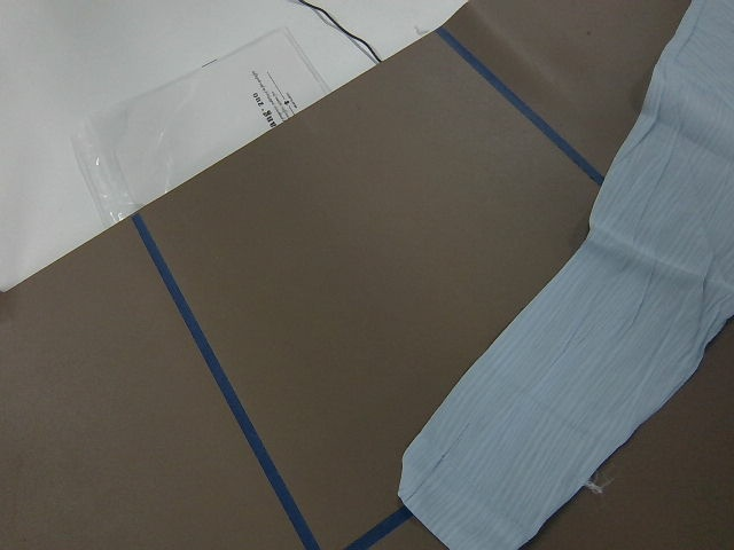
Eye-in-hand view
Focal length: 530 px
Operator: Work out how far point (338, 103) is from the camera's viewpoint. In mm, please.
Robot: Depth: 593 mm.
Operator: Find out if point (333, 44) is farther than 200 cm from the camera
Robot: no
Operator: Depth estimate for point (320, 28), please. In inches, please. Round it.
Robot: It's about 31 in away.
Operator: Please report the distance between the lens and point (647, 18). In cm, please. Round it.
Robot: It's 58 cm away.
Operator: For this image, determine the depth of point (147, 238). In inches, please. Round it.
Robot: Estimated at 22 in.
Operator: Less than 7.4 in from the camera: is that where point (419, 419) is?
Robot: no
